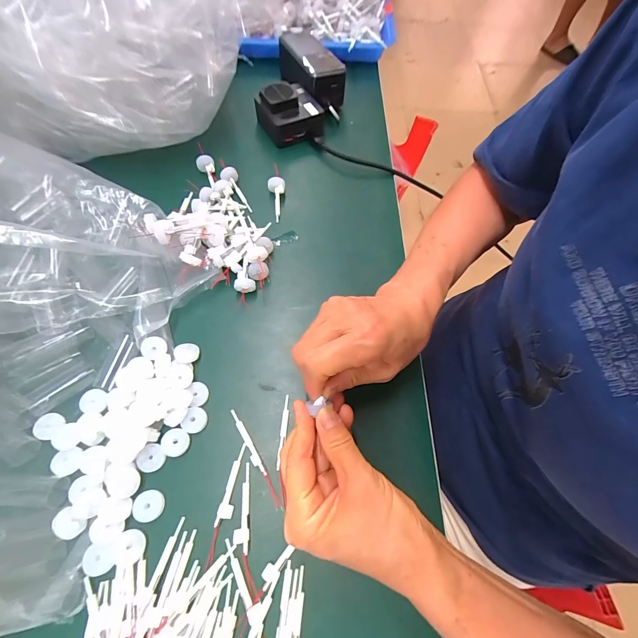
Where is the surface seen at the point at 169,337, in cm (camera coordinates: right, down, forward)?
(-13.8, 1.7, 29.4)

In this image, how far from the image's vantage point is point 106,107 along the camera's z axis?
0.34 meters

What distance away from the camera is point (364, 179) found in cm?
41.1

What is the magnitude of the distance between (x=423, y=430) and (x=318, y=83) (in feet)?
1.50

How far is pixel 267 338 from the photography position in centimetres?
31.0

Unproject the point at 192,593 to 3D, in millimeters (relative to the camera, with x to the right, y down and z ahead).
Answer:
(-85, 184, 215)

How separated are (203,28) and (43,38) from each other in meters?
0.15

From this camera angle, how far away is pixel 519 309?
0.23m

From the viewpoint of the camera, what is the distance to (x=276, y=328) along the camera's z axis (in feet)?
1.03

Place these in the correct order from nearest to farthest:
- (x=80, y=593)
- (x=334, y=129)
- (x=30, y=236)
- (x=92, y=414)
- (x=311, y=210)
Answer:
1. (x=80, y=593)
2. (x=30, y=236)
3. (x=92, y=414)
4. (x=311, y=210)
5. (x=334, y=129)

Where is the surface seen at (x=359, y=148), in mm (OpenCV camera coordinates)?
(59, -251, 469)

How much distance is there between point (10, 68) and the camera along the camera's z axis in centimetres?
31.5

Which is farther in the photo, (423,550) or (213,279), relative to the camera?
(213,279)

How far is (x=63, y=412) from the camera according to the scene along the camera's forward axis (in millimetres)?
269

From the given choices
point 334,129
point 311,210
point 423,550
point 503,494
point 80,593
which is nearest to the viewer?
point 423,550

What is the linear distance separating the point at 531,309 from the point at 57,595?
36.3 centimetres

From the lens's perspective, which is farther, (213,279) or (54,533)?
(213,279)

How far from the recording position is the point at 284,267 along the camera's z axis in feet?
1.14

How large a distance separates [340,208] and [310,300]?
5.42 inches

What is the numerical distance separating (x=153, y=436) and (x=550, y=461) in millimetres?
294

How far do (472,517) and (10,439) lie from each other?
0.44 metres

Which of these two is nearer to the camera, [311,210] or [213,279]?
[213,279]

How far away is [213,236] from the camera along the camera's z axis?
315mm
